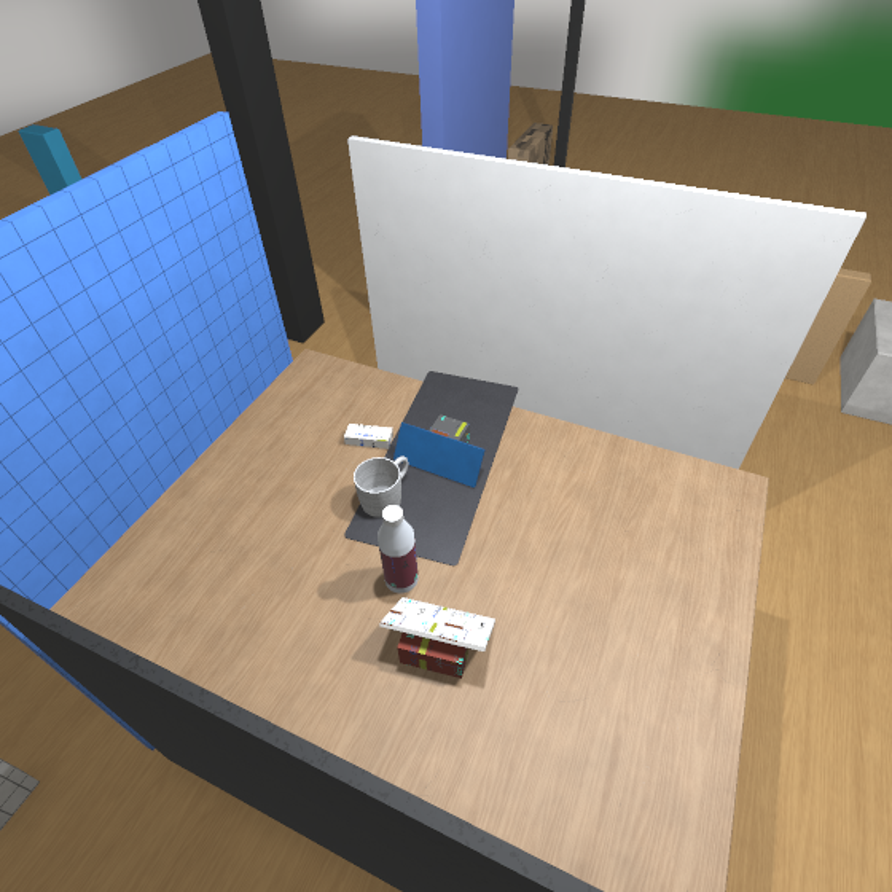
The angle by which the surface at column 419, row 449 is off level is 55°.
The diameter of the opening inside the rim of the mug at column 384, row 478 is 3.1 inches.
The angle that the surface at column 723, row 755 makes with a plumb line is 90°.
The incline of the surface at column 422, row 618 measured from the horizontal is 42°.
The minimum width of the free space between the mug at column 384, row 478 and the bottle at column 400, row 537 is 3.9 inches.
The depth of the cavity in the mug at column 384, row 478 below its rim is 2.9 inches.
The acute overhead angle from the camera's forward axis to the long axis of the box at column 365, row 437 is 79°.
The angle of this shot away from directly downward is 44°.
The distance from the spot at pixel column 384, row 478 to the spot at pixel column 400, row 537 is 9.8 inches.
